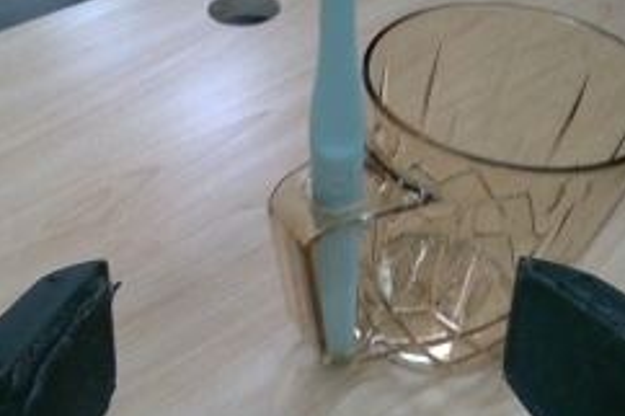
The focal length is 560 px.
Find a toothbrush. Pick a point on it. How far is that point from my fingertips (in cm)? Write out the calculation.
Where the fingertips would meet: at (301, 298), depth ≈ 11.4 cm
Toothbrush: at (339, 127), depth ≈ 12.0 cm
Forward = object depth - fingertip depth = 12.0 - 11.4 = 0.6 cm
Right of the fingertips ≈ 0.9 cm
Down from the fingertips ≈ -3.6 cm
Total distance = √(forward² + right² + down²) = √(0.6² + 0.9² + (-3.6)²) = 3.8 cm
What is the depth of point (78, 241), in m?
0.250
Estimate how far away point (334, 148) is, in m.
0.123
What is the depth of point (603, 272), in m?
0.228
